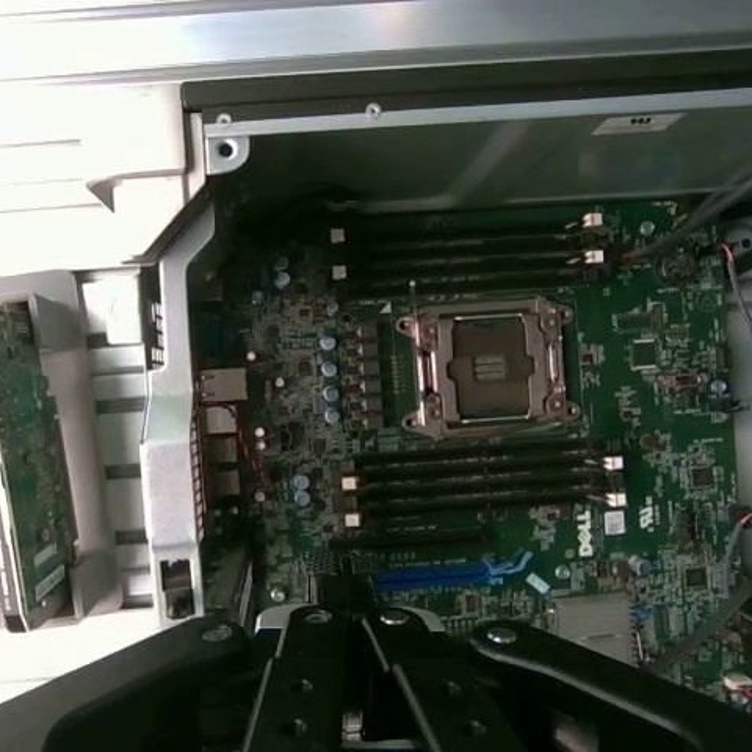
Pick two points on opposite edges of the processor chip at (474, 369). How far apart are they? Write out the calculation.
True size ≈ 8.3 cm
Opposite edges: (418, 374), (561, 362)
Size in the image = √((561 − 418)² + (374 − 362)²) = 144 px
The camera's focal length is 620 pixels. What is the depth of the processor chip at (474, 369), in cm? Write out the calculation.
Depth = focal length × true size ÷ size in the image = 620 × 8.3 ÷ 144 = 35.7 cm
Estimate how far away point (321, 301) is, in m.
0.353
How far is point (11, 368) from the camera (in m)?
0.305
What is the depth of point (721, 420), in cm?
35.4
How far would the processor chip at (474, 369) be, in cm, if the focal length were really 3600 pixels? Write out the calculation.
Depth = focal length × true size ÷ size in the image = 3600 × 8.3 ÷ 144 = 207.5 cm
